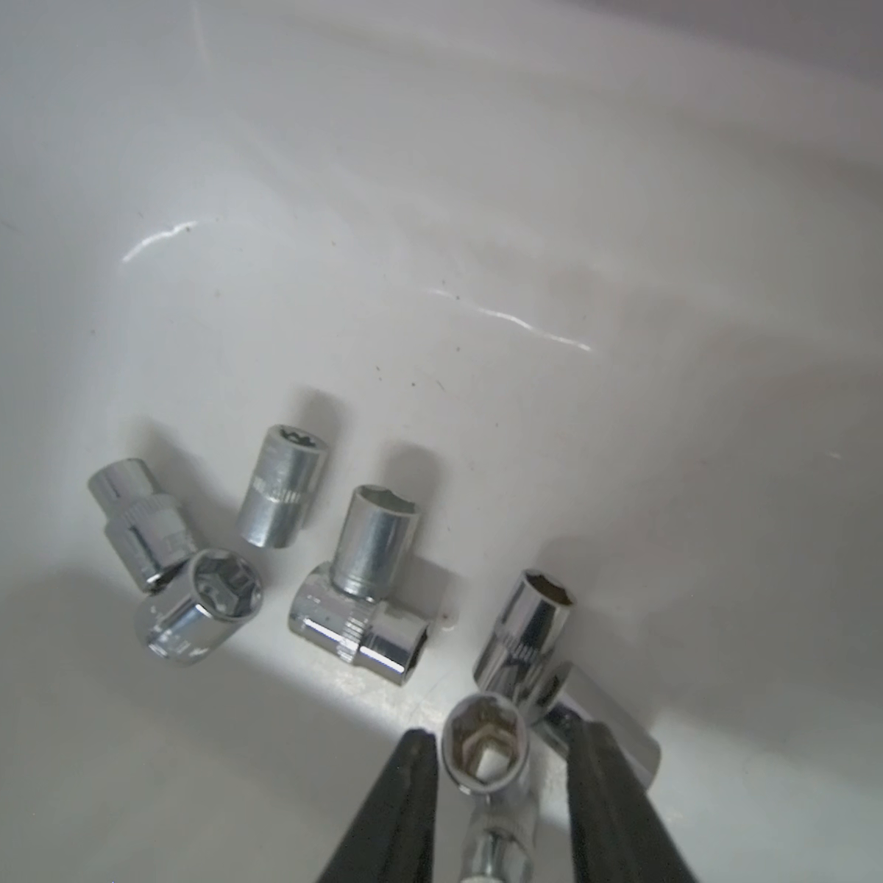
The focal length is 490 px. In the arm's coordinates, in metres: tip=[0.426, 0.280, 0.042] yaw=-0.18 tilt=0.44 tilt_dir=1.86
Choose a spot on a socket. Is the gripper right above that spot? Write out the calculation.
Socket: pixel (487, 754)
Where the gripper would land: (484, 740)
Error right in the image ≈ 0.001 m
Error up in the image ≈ -0.002 m
Image right, in the arm's axes = (cos(yaw), sin(yaw)) = (cos(-0.18), sin(-0.18)) = (0.984, -0.179)
Image up, in the arm's axes = (-sin(yaw), cos(yaw)) = (0.179, 0.984)
Move = error right × image right + error up × image up = 0.001 × (0.984, -0.179) + (-0.002) × (0.179, 0.984) = (0.001, -0.002) m
Target = tip + move = (0.426, 0.280) + (0.001, -0.002) = (0.427, 0.278) m
Distance to move = √(0.001² + (-0.002)²) = 0.002 m
Lined up (within 0.02 m)? 0.002 < 0.02, so yes
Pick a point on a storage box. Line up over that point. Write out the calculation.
Storage box: pixel (494, 190)
Where the gripper would land: (484, 740)
Error right in the image ≈ 0.000 m
Error up in the image ≈ 0.102 m
Image right, in the arm's axes = (cos(yaw), sin(yaw)) = (cos(-0.18), sin(-0.18)) = (0.984, -0.179)
Image up, in the arm's axes = (-sin(yaw), cos(yaw)) = (0.179, 0.984)
Move = error right × image right + error up × image up = 0.000 × (0.984, -0.179) + 0.102 × (0.179, 0.984) = (0.018, 0.100) m
Target = tip + move = (0.426, 0.280) + (0.018, 0.100) = (0.444, 0.380) m
Distance to move = √(0.018² + 0.100²) = 0.102 m
Lined up before moving (within 0.02 m)? 0.102 ≥ 0.02, so no
